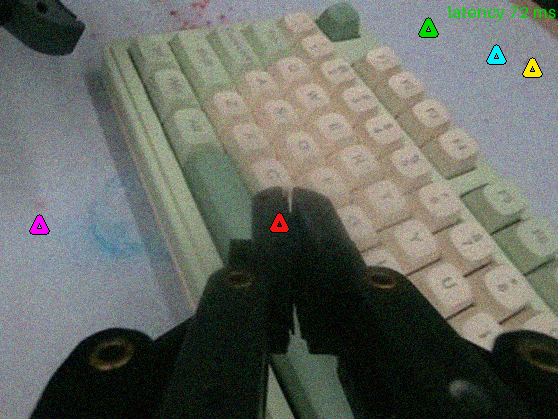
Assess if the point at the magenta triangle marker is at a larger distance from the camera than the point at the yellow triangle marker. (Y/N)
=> N
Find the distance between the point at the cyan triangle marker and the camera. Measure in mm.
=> 308 mm
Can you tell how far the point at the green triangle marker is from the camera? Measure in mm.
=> 304 mm
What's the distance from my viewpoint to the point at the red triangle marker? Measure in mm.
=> 88 mm
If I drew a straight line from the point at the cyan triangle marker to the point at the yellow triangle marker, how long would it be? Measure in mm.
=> 32 mm
